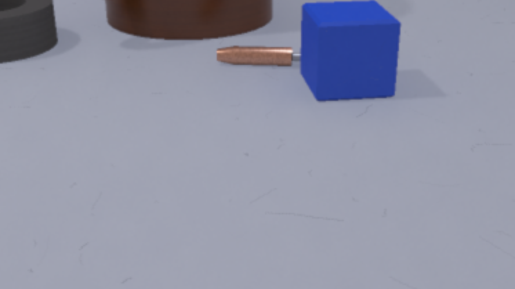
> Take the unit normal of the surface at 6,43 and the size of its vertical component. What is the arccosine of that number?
Roughly 90 degrees.
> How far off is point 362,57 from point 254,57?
Roughly 5 cm.
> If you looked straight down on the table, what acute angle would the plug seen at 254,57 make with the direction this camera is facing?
Roughly 85 degrees.
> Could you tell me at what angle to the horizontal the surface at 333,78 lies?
Roughly 90 degrees.
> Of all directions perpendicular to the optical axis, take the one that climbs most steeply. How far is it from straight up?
Roughly 25 degrees.
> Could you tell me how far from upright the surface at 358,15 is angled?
Roughly 88 degrees.
